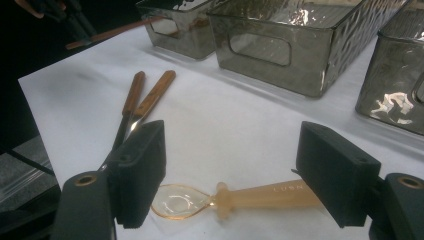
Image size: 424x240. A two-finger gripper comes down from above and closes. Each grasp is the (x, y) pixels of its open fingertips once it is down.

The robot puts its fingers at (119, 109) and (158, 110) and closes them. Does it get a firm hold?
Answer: Yes

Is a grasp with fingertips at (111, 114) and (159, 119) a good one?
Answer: Yes

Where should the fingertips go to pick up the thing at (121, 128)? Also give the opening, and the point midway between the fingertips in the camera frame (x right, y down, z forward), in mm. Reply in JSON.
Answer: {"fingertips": [[123, 94], [168, 97]], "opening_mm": 75, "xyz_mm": [-92, -33, 297]}

